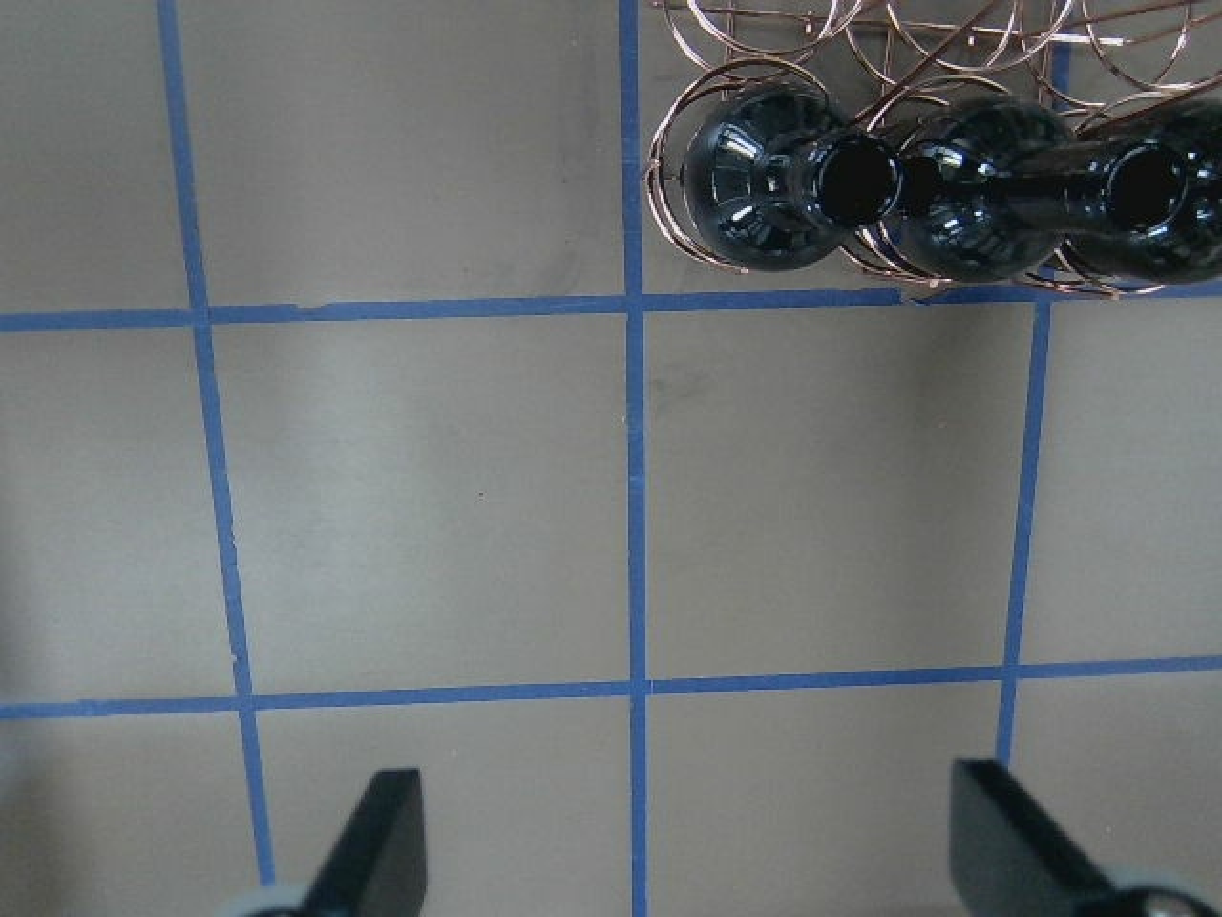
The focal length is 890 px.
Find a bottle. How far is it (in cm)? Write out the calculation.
Position in the image: (783, 180)
Edges: (712, 250), (844, 117)
Apparent span = √((844 - 712)² + (250 - 117)²) = 187 px
Physical span ≈ 6.8 cm
Depth = focal length × physical span / apparent span = 890 × 6.8 / 187 = 32.4 cm
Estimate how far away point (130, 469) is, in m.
0.52
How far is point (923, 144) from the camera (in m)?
0.35
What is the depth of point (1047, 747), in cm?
57.6
